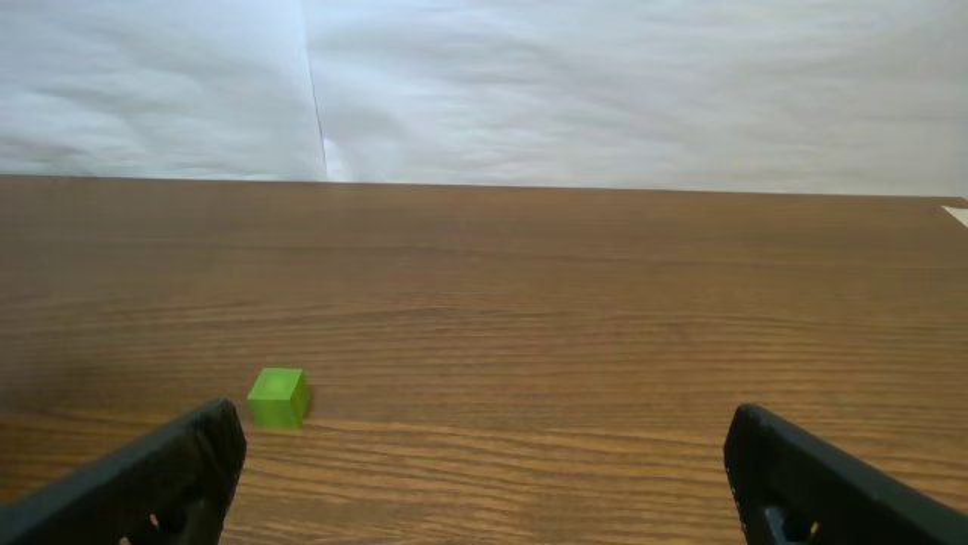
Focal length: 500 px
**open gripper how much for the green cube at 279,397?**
Roughly 0.038 meters.

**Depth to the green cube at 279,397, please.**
The green cube at 279,397 sits about 0.295 meters away.

